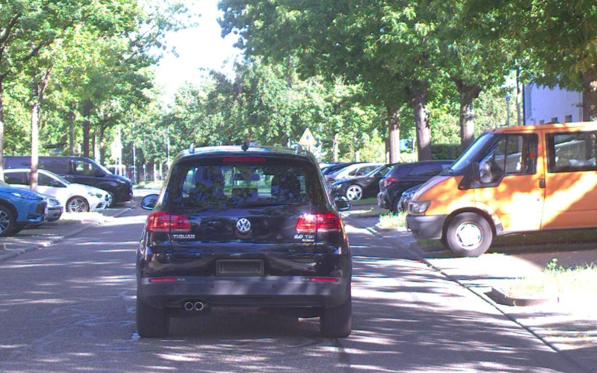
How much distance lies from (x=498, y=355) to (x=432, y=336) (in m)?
1.41

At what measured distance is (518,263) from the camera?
24.2 metres

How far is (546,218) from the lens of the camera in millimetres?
27398

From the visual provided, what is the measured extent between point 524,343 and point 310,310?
181cm

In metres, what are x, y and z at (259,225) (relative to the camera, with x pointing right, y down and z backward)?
(-0.31, 0.31, -14.15)

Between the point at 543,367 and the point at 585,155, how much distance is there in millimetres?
14623

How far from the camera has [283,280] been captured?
14164 millimetres

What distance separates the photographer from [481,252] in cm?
2689

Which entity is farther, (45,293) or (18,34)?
(18,34)

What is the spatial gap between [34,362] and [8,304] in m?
5.78

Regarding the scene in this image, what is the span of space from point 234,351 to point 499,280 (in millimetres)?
8329

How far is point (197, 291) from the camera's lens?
46.3ft

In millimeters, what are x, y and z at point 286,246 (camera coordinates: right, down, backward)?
(-93, 476, -14112)

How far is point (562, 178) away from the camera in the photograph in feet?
89.6

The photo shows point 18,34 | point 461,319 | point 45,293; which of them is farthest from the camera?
point 18,34

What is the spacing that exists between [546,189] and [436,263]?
9.85 feet

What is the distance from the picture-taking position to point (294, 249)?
13982mm

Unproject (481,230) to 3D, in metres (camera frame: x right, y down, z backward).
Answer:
(2.83, 0.68, -27.40)

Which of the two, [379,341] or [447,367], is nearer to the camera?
[447,367]

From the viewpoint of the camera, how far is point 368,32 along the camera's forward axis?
58.9 m

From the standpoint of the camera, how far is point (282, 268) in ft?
46.6

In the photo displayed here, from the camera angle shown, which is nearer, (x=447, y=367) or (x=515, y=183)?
(x=447, y=367)

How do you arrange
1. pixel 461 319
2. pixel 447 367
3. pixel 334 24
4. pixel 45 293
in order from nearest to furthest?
pixel 447 367, pixel 461 319, pixel 45 293, pixel 334 24
